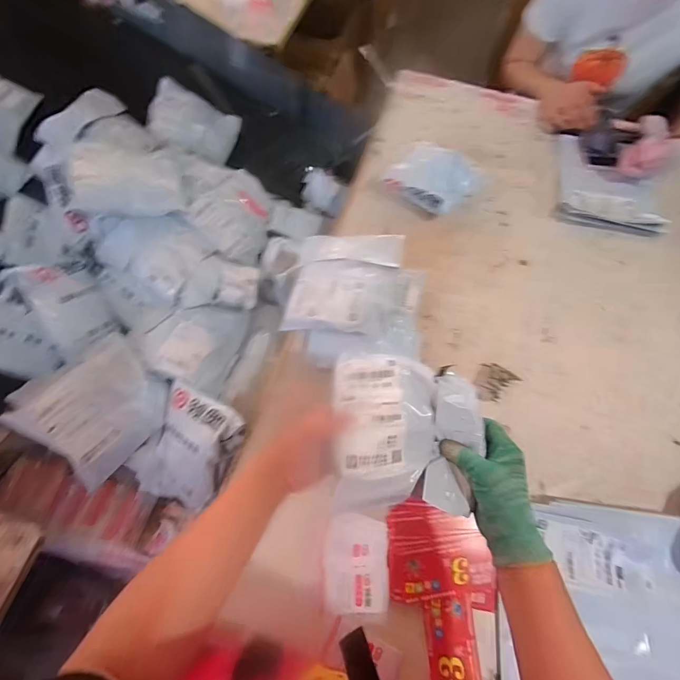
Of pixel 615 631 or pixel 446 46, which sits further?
pixel 446 46

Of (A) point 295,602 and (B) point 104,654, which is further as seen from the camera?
(A) point 295,602

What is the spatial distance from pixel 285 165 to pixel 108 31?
51.2cm

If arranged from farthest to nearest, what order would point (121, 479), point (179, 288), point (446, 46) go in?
1. point (446, 46)
2. point (179, 288)
3. point (121, 479)

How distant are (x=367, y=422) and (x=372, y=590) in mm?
273

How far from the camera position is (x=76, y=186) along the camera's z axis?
2.059ft

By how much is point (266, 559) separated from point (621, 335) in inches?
27.44

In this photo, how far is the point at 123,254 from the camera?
701 mm

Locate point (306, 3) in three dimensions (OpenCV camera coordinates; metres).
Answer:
(-0.089, -0.886, 0.911)

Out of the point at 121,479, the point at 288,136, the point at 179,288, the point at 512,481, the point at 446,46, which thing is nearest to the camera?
the point at 512,481

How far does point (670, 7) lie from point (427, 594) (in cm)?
114.8

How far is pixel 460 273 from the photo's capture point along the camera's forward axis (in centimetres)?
67.2

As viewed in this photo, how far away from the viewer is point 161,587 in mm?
305

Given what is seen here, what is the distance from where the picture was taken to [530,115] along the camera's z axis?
80.2cm

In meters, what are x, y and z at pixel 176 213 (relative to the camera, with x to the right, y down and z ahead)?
(-0.335, -0.259, 0.710)

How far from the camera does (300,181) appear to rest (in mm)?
954

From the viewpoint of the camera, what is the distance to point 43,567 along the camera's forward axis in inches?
24.90

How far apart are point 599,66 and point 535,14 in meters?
0.194

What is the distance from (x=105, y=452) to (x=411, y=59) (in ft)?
8.167

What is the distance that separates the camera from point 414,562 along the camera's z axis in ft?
1.630

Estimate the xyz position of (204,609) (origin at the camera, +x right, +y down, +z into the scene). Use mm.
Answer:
(-125, 249, 320)

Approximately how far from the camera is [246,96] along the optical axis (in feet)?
2.861

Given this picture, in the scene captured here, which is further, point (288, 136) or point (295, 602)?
point (288, 136)
